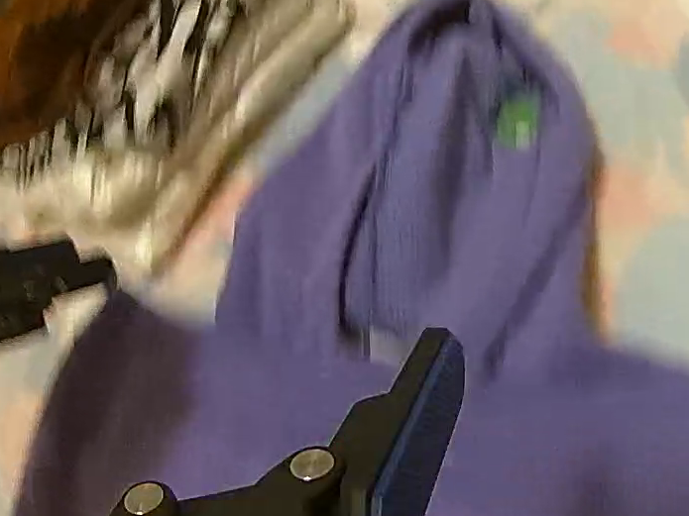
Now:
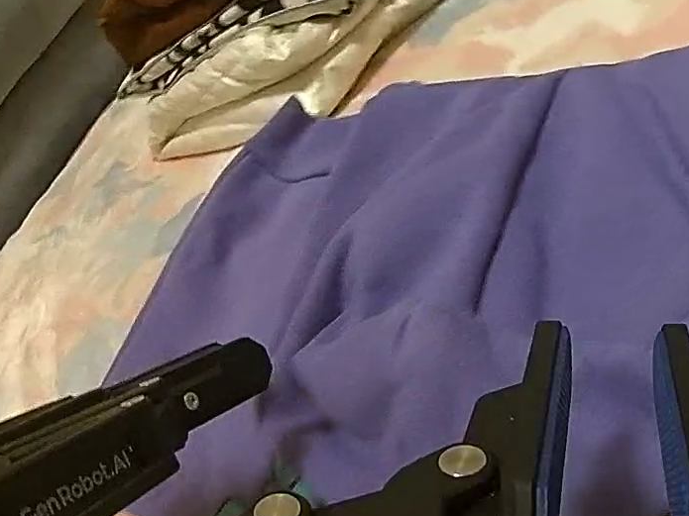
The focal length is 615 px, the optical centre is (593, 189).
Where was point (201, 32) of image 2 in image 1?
[42, 139]
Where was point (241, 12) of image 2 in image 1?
[70, 133]
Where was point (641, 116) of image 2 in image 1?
hidden
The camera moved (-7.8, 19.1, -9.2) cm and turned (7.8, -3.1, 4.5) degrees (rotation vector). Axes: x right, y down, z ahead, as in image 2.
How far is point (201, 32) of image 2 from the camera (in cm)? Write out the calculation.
Same point in image 1: (42, 139)
Lens distortion: too large to triangulate
Depth ≈ 46.6 cm
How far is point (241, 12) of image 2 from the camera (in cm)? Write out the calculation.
Same point in image 1: (70, 133)
Lens distortion: too large to triangulate
Depth ≈ 46.3 cm
